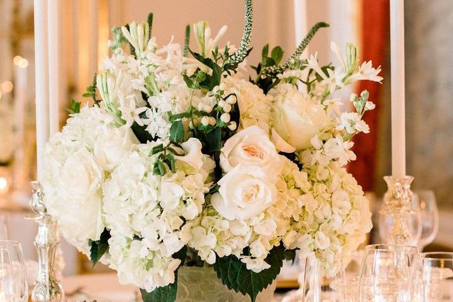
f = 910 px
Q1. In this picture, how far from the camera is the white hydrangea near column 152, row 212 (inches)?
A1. 40.1 inches

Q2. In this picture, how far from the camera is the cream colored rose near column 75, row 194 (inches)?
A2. 41.8 inches

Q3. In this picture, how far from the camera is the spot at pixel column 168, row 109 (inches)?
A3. 41.1 inches

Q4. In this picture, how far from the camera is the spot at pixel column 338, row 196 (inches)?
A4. 43.0 inches

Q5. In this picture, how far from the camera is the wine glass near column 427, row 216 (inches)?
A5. 76.7 inches

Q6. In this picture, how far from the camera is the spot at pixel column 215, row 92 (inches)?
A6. 41.0 inches

